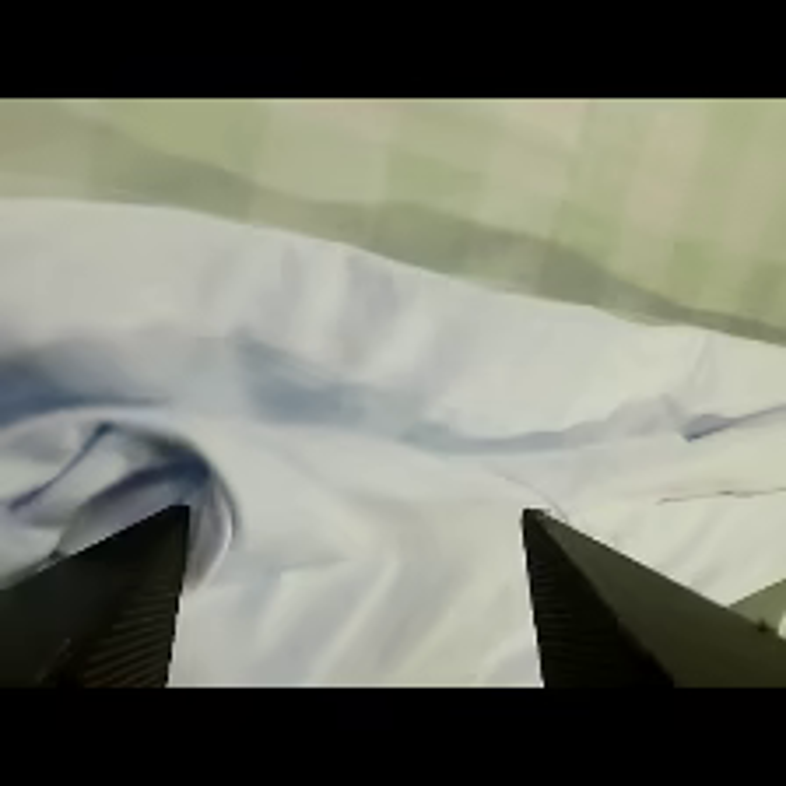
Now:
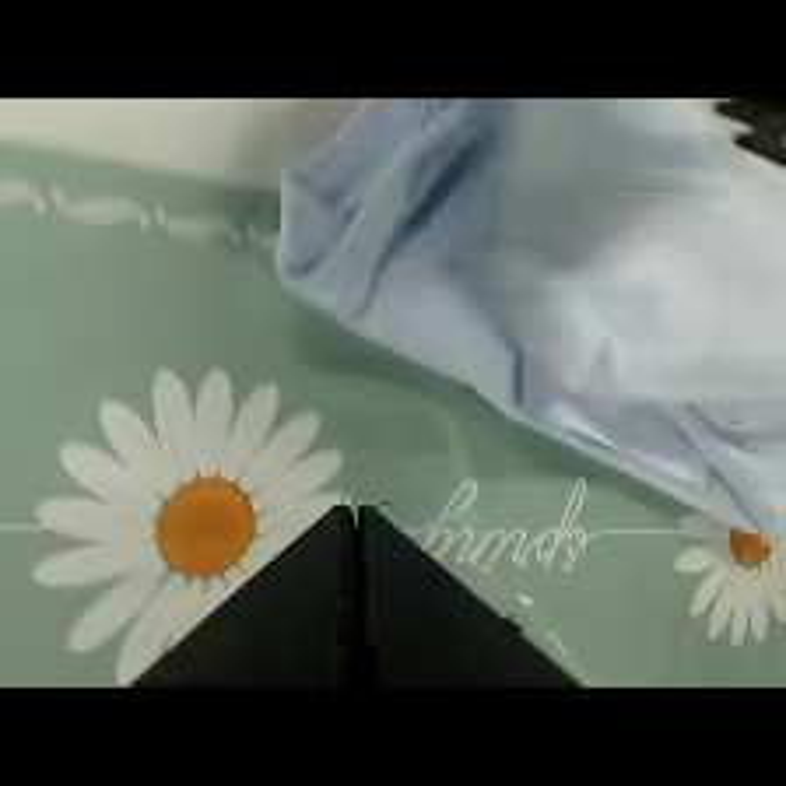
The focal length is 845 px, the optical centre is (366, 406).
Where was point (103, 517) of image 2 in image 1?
out of view
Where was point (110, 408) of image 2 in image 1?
out of view
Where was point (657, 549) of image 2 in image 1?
out of view
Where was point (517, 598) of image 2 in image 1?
out of view
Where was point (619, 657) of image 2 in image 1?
out of view
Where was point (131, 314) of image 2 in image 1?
out of view
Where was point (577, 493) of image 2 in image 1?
out of view
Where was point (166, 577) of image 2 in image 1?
out of view
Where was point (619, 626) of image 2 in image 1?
out of view
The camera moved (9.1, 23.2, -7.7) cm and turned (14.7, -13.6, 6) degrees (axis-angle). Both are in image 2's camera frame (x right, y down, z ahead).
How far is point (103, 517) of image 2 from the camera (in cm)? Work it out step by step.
In image 1: out of view, so can't triangulate
Depth ~ 29.1 cm
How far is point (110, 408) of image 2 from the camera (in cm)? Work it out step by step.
In image 1: out of view, so can't triangulate
Depth ~ 29.2 cm
